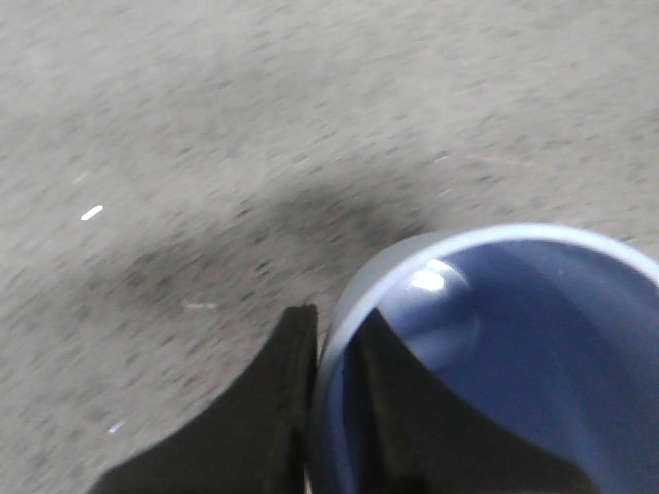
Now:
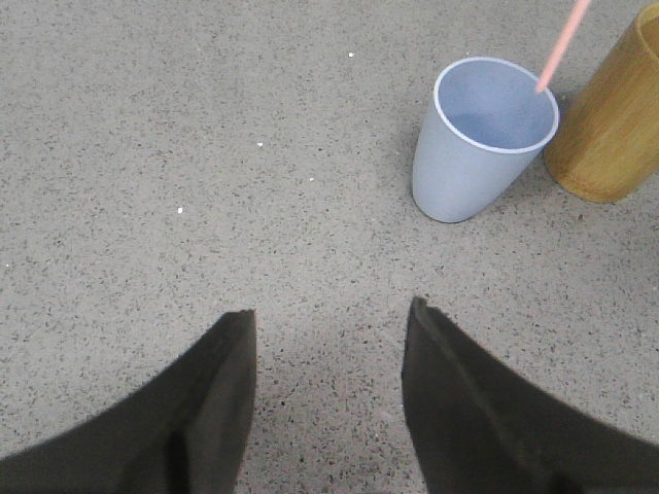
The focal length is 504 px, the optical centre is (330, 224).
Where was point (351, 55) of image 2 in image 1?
out of view
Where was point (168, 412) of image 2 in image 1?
on the gripper
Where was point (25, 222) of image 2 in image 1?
out of view
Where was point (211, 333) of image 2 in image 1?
on the gripper
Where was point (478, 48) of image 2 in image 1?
out of view
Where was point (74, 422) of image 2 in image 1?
out of view
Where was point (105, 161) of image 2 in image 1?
out of view
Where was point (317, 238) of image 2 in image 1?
hidden
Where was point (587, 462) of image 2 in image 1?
on the gripper
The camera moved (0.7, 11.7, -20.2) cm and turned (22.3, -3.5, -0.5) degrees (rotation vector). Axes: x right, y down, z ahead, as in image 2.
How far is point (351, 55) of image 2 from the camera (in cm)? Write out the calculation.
In image 1: out of view, so can't triangulate
Depth ≈ 47.5 cm
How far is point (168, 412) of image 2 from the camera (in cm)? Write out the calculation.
In image 1: it moves with the camera, so can't triangulate
Depth ≈ 7.3 cm
